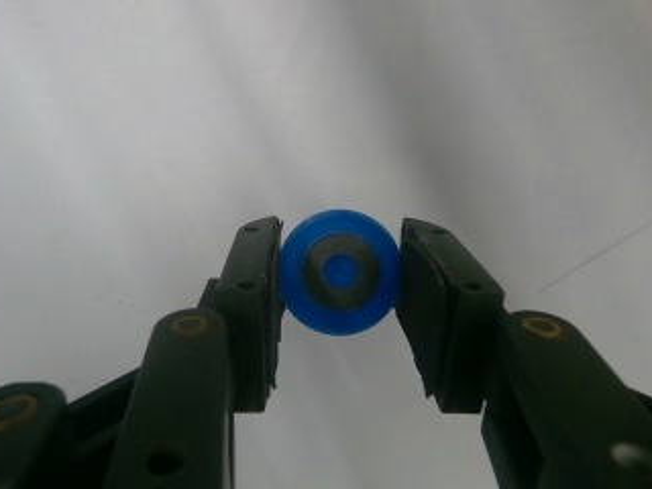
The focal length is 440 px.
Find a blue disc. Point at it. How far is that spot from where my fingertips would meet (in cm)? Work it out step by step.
Where the fingertips would meet: at (339, 278), depth ≈ 11.2 cm
Blue disc: at (339, 249), depth ≈ 9.0 cm
Forward = object depth − fingertip depth = 9.0 − 11.2 = -2.2 cm
Right of the fingertips ≈ -0.2 cm
Down from the fingertips ≈ -0.7 cm
Distance = √(forward² + right² + down²) = √((-2.2)² + (-0.2)² + (-0.7)²) = 2.3 cm
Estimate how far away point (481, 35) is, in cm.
15.9
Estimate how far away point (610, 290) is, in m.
0.165
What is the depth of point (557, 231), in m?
0.163
